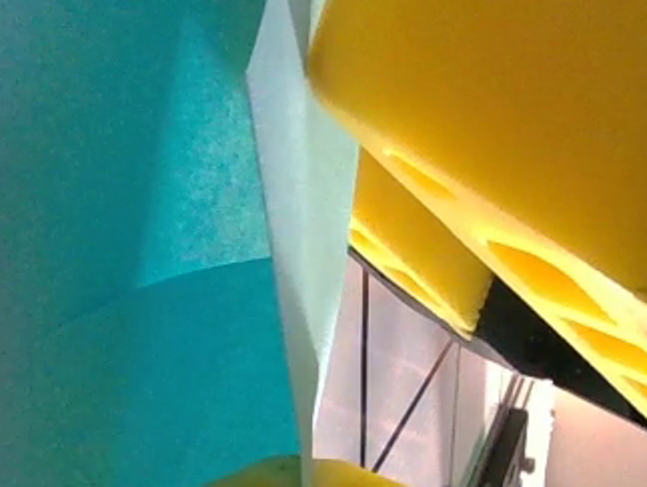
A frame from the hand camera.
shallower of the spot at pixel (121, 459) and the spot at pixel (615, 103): the spot at pixel (615, 103)
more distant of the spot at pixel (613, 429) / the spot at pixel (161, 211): the spot at pixel (613, 429)
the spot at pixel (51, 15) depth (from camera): 7.7 cm
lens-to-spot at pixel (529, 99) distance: 6.1 cm
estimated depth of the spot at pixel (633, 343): 7.3 cm
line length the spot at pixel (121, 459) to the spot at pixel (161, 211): 3.1 cm
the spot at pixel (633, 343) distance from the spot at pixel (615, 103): 2.5 cm
